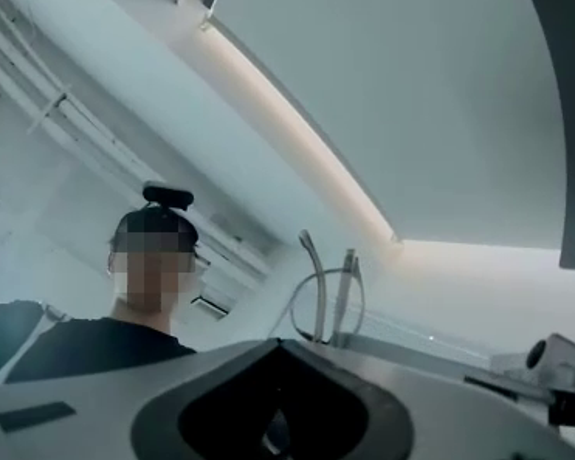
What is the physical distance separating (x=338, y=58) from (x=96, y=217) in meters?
2.357

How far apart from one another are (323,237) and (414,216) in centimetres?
53.8

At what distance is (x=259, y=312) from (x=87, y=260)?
173.8cm

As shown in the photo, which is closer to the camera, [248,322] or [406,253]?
[406,253]

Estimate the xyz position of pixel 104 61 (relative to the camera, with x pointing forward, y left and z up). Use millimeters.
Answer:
(887, 991, 912)

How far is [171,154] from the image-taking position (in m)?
1.620

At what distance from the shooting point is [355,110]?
26.19 inches

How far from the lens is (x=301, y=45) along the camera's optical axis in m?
0.554

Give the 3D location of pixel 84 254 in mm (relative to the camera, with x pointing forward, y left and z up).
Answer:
(1805, 1944, -249)

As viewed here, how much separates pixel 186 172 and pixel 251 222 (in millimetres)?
715

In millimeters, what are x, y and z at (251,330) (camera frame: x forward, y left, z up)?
(1717, 275, -784)

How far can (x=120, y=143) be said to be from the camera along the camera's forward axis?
1351mm

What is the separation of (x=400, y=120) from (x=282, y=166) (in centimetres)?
45.5

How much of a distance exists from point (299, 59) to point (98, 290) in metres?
2.613

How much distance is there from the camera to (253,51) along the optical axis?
652mm

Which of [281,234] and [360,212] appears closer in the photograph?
[360,212]

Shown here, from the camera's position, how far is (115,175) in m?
1.366

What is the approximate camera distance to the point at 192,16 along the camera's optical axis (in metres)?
0.611

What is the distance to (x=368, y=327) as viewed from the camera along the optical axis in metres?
1.085

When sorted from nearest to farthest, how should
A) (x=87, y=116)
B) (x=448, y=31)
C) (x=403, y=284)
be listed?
(x=448, y=31) → (x=403, y=284) → (x=87, y=116)

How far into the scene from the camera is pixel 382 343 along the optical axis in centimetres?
96.8

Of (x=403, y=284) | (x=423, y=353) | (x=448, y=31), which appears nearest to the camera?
(x=448, y=31)

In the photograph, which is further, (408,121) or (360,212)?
(360,212)
